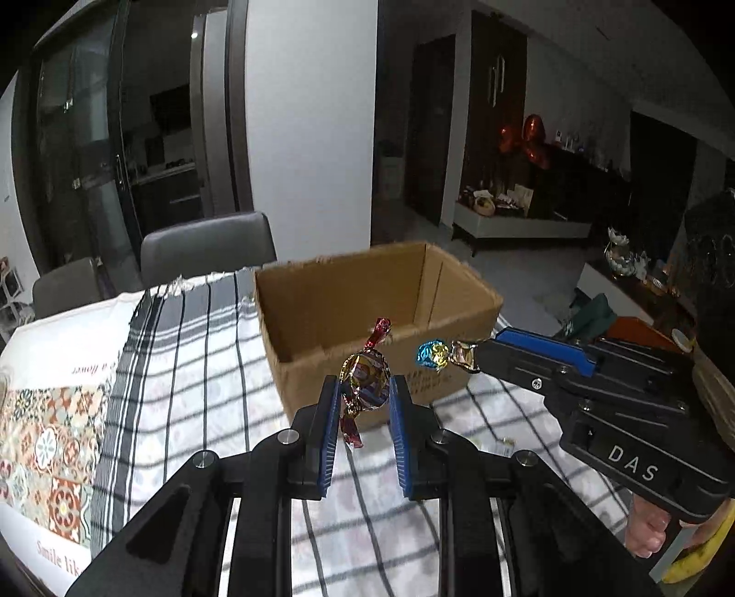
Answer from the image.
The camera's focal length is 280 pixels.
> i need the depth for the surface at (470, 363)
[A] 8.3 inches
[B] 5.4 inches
B
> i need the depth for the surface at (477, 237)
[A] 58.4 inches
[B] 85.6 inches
B
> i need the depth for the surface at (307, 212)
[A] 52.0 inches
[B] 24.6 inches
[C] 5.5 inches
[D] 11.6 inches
A
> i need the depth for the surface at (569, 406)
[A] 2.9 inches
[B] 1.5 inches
A
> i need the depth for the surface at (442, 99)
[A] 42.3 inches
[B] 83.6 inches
B
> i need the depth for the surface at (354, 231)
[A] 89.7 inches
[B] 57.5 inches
B
